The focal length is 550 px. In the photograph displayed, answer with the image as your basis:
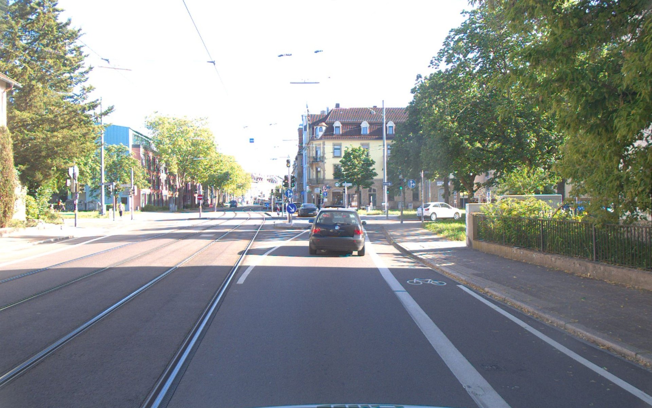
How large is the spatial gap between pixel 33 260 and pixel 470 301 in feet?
41.7

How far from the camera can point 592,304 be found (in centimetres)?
821

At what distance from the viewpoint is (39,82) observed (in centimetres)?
3261

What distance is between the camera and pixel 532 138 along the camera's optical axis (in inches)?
902

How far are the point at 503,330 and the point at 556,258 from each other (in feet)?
20.0

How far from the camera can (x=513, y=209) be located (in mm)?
15100

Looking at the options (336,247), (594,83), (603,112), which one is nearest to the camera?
(594,83)

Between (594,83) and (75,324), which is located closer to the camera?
(75,324)

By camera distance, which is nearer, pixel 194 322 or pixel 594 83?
pixel 194 322

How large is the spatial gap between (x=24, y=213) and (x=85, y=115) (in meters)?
6.93

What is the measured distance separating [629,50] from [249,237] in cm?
1861

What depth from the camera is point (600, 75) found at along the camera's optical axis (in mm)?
7851

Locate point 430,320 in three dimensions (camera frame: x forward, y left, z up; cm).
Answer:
(735, -133, -153)

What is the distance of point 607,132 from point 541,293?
2.72 m

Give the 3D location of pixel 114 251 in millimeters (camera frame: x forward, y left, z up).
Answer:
(17615, 6963, -1553)

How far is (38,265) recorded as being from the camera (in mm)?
14330

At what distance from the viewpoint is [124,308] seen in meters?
8.09

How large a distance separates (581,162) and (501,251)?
4200mm

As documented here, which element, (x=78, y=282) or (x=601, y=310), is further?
(x=78, y=282)

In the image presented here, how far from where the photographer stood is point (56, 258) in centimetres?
1613

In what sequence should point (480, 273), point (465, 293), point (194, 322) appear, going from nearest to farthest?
1. point (194, 322)
2. point (465, 293)
3. point (480, 273)

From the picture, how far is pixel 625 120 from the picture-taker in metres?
7.59

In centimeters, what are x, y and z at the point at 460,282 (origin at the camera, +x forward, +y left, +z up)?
(1123, -264, -158)
